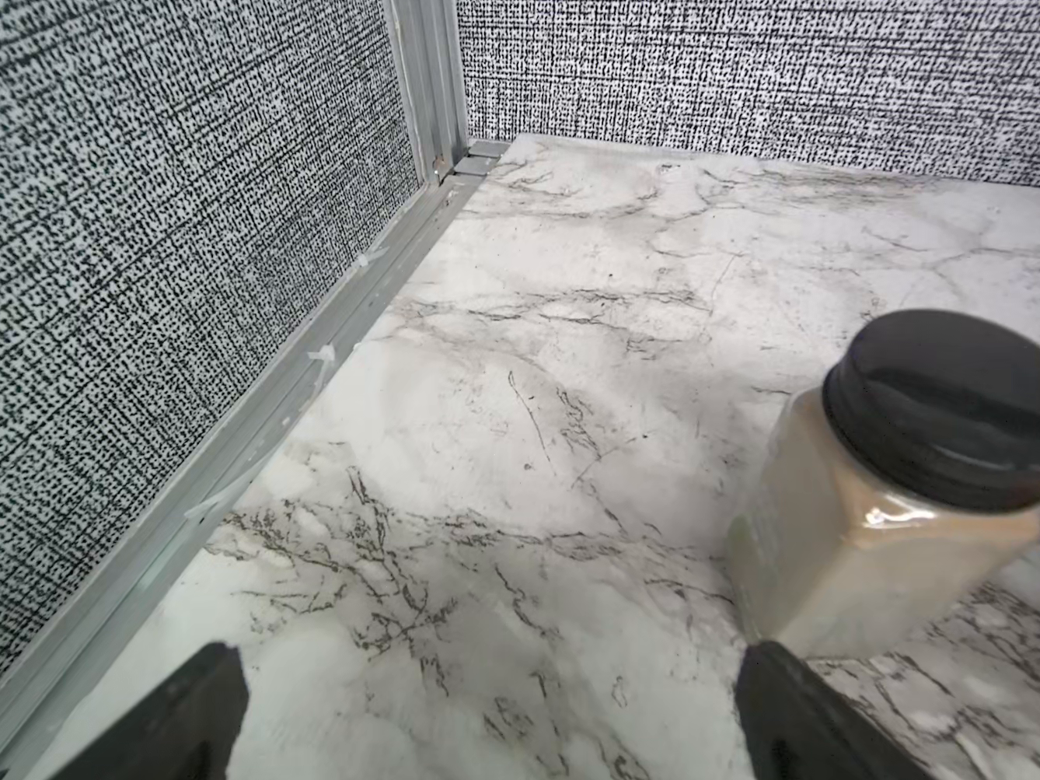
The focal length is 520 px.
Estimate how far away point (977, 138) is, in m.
0.335
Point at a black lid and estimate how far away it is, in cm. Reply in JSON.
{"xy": [958, 408], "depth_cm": 10.3}
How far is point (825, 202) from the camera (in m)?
0.327
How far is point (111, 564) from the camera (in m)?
0.266
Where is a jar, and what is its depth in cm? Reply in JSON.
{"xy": [917, 460], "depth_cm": 10.1}
